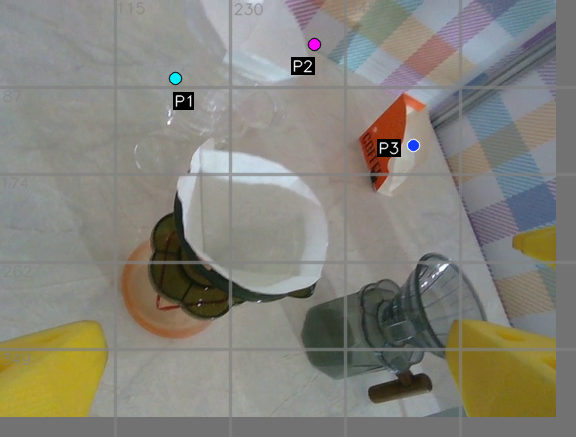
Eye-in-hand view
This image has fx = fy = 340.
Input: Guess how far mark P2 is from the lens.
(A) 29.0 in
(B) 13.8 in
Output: (A) 29.0 in
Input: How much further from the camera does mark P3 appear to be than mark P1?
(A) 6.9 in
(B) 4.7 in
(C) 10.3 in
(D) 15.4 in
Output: (B) 4.7 in
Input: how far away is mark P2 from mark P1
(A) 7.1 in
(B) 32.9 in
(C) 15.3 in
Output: (C) 15.3 in
